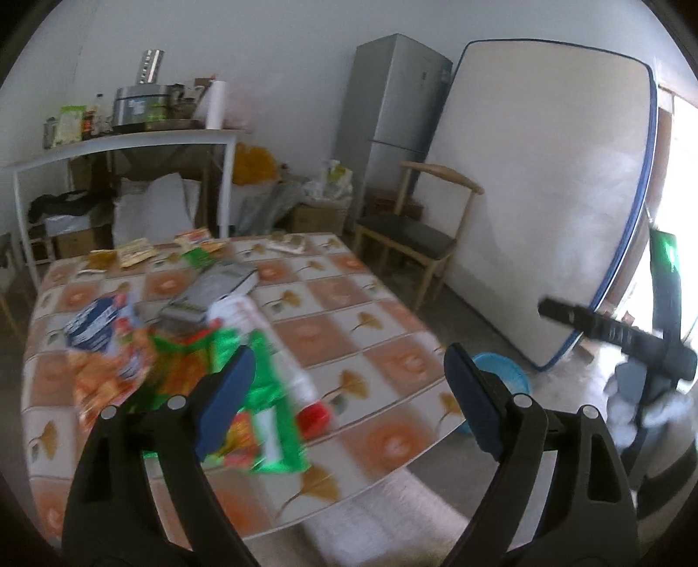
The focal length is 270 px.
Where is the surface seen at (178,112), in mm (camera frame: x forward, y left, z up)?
(765, 698, 669)

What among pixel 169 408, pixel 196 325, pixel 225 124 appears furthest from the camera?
pixel 225 124

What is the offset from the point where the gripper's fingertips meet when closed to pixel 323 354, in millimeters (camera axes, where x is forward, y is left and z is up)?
(218, 36, -69)

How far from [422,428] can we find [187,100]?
129.8cm

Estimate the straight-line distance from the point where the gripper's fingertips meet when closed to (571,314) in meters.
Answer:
0.167

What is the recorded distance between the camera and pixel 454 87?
1479 millimetres

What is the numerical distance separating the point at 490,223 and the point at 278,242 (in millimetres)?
1244

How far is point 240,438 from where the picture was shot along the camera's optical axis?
176mm

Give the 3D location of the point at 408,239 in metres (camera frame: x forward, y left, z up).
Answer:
(1.069, -0.236, 0.154)

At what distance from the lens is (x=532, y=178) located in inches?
43.48

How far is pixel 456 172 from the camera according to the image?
114.6 cm

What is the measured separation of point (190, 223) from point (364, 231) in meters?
0.992

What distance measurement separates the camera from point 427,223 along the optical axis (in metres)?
1.780

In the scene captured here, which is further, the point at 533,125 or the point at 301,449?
the point at 533,125

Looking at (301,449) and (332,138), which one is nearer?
(301,449)

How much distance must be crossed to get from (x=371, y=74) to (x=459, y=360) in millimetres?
2149

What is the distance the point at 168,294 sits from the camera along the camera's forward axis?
0.371 metres

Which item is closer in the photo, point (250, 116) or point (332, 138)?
point (250, 116)

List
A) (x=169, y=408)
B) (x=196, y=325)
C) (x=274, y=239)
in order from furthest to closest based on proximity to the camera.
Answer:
(x=274, y=239) > (x=196, y=325) > (x=169, y=408)

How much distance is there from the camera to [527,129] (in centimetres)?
107.5

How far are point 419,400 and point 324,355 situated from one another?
0.451ft

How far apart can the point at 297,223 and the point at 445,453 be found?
1420mm

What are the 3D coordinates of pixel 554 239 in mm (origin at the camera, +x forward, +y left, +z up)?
(1027, -997, 185)

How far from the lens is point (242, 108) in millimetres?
784

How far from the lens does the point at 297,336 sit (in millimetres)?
367

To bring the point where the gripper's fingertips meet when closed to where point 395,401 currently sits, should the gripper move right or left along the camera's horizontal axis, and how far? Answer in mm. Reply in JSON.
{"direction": "right", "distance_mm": 54}

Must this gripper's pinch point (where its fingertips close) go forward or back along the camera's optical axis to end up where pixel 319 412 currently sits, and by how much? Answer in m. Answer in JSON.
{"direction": "forward", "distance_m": 0.096}
